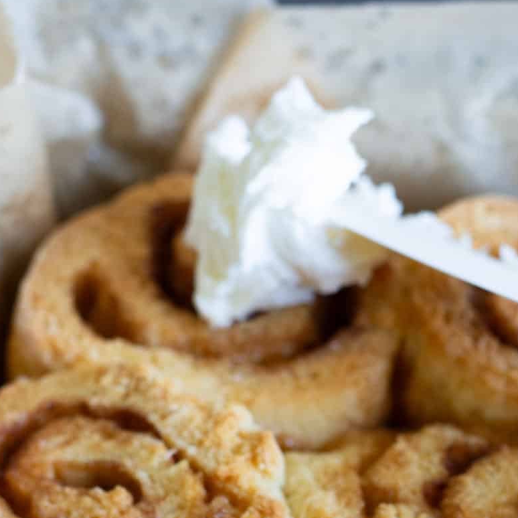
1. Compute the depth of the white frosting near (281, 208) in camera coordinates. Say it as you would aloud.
forty-one centimetres
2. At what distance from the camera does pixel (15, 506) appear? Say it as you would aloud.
thirty-nine centimetres
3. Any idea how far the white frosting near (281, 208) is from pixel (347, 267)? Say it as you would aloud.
three centimetres
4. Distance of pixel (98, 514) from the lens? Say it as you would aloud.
thirty-eight centimetres
